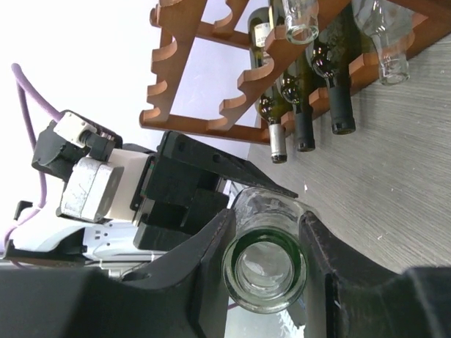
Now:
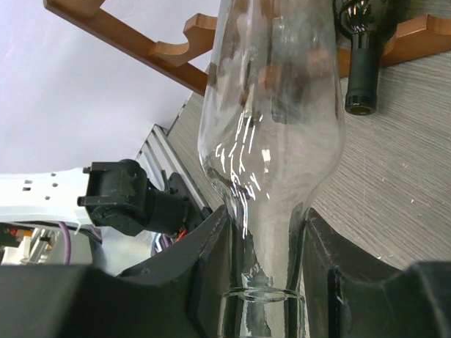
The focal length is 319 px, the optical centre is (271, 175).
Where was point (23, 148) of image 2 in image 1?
hidden
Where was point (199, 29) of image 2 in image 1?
[228, 109]
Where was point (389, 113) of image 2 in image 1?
[368, 125]
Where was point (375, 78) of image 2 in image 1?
[348, 105]
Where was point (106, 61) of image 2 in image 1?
hidden
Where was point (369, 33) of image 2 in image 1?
[336, 75]
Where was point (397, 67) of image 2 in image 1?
[367, 88]
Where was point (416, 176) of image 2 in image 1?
[391, 170]
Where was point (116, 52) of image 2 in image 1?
hidden
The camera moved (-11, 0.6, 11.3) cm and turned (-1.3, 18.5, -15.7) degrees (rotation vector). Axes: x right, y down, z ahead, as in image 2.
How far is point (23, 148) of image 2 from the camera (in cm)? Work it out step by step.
Match in image 1: hidden, so can't triangulate
Estimated depth ≈ 62.0 cm
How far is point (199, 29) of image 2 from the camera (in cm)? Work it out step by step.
Match in image 1: (228, 109)
Lens distortion: small
Without the rotation = (228, 109) rotated by (1.3, -18.5, 15.7) degrees = (139, 70)
Disparity in x = 139 − 199 = -60 px
Pixels from centre = 139 − 271 = -132 px
Depth = (focal length × move right − pixels from centre × move ahead) / disparity = (319 × (-11) − (-132) × 11.3) / (-60) = (-3509 − (-1491.6)) / (-60) = -2017.4 / (-60) = 33.6 cm
